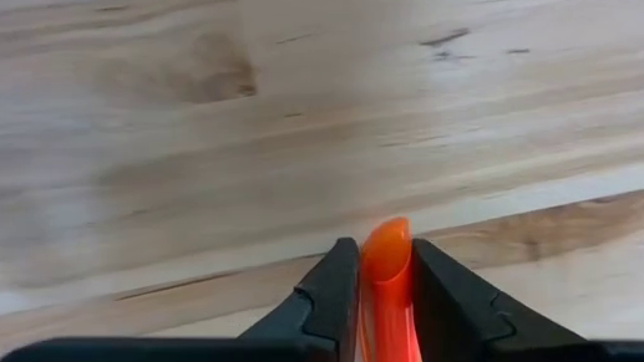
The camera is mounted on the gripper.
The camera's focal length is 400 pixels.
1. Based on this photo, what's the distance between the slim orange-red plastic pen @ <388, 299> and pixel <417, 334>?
1.4 centimeters
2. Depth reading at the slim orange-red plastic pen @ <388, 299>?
10.3 centimeters
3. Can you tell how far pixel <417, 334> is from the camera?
9.0 centimeters
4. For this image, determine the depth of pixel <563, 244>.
12.8 centimeters
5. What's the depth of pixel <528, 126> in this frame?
11.9 centimeters
